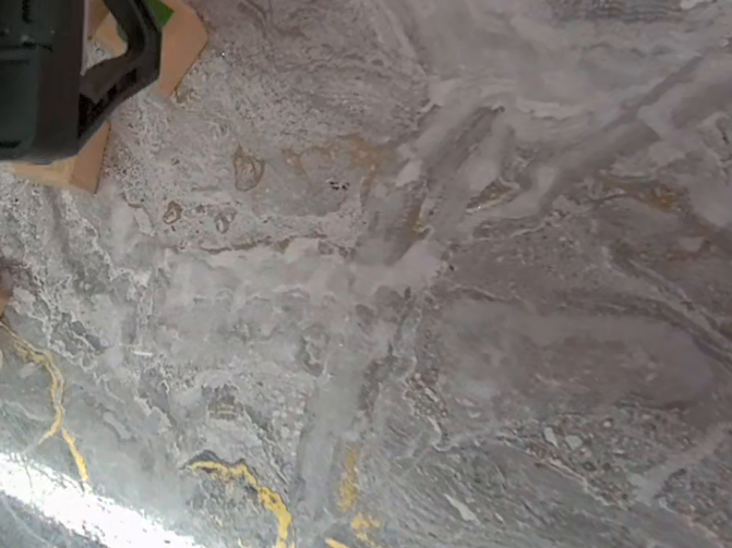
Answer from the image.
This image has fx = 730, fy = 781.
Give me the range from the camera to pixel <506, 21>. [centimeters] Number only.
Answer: 29.8
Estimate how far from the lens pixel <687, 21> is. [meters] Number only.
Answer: 0.300
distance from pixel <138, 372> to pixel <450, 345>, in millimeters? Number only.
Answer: 118
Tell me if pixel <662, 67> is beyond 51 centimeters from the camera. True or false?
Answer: false
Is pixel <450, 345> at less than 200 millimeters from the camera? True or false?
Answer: false
